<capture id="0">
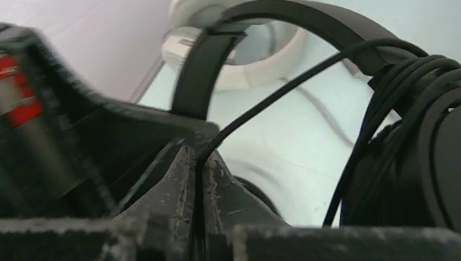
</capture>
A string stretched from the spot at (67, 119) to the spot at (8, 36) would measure 3.4 cm.
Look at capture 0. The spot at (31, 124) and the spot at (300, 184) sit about 39.2 cm from each other.
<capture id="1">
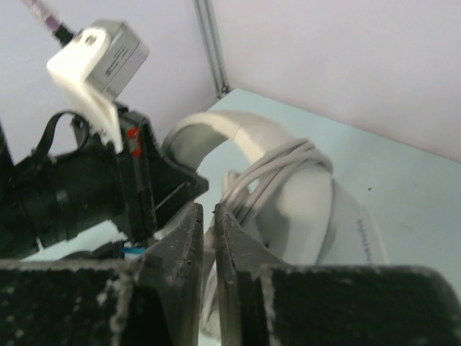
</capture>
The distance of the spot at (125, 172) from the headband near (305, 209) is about 11.6 cm.
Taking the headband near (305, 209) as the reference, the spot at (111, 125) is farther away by 3.6 cm.
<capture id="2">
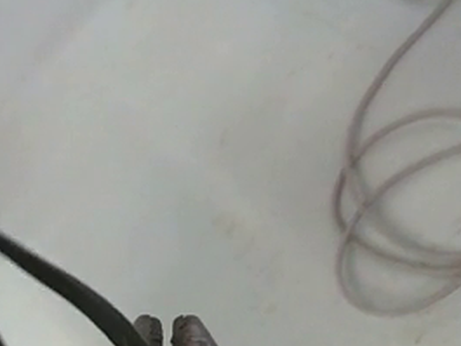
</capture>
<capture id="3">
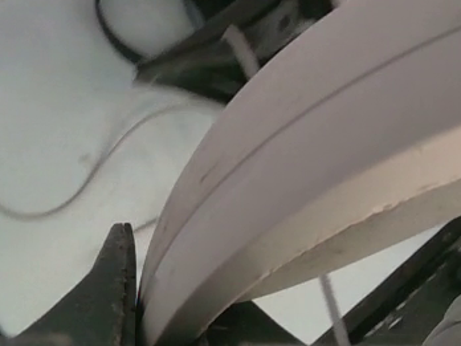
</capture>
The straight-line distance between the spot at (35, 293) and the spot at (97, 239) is 7.3 cm.
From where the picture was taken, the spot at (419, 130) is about 6.5 cm away.
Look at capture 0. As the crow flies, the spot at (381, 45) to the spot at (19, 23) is 54.2 cm.
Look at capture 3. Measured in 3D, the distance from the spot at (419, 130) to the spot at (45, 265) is 47.8 cm.
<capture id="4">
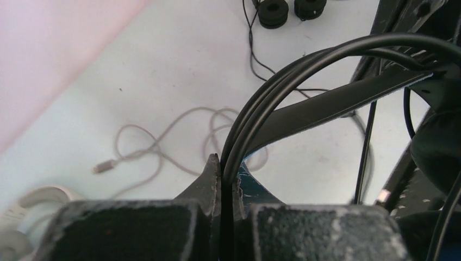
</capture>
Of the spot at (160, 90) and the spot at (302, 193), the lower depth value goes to the spot at (302, 193).
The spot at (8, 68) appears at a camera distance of 47.8 cm.
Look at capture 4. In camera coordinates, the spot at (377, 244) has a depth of 3.1 cm.
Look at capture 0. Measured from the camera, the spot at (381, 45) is 12.0 cm away.
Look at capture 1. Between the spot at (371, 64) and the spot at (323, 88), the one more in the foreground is the spot at (371, 64).
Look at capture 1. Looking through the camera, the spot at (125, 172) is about 19.7 cm away.
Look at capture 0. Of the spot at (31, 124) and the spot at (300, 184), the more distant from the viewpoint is the spot at (300, 184).
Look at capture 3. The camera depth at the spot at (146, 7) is 60.4 cm.
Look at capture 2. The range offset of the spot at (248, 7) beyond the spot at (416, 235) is 13.6 cm.
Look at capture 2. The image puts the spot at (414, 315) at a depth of 39.4 cm.
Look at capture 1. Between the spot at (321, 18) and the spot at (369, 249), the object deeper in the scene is the spot at (321, 18).
